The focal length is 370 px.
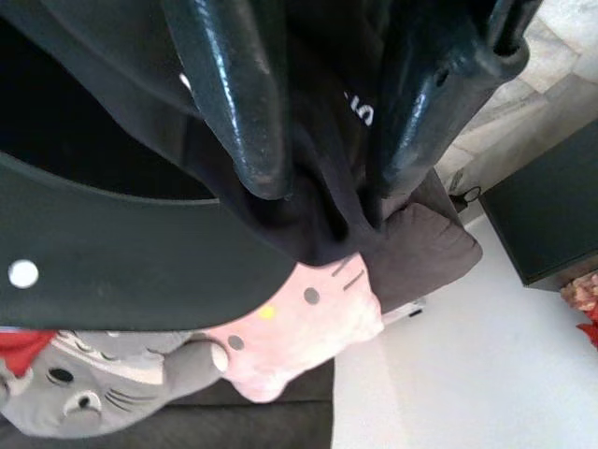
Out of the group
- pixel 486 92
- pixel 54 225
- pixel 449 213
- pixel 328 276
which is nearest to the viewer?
pixel 486 92

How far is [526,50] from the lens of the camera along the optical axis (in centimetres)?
5.8

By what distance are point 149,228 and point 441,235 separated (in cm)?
64.5

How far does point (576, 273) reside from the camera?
1056 millimetres

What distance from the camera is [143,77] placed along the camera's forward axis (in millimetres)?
117

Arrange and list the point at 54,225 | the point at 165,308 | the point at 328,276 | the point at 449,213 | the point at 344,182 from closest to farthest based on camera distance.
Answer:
the point at 344,182, the point at 54,225, the point at 165,308, the point at 328,276, the point at 449,213

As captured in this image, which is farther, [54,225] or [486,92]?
[54,225]

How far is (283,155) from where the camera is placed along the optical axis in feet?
0.244

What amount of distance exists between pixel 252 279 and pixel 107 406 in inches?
19.49

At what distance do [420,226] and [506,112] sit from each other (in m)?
0.700

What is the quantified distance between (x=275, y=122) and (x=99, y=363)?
0.735 m

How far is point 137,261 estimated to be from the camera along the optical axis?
336 millimetres

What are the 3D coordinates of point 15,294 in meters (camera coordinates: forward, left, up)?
(0.290, 0.222, -0.052)

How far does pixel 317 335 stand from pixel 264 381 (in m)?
0.168

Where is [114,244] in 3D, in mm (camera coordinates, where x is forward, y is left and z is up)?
(325, 161, -15)

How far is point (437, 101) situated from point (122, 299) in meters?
0.333

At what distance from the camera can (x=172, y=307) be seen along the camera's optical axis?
354mm

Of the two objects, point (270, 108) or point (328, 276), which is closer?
point (270, 108)

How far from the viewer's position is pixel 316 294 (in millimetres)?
746

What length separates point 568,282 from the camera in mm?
1123

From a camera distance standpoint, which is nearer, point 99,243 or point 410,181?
point 410,181

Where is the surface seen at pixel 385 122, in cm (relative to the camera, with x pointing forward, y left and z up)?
(7.3, -1.7, 2.1)

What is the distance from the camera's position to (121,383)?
0.676m
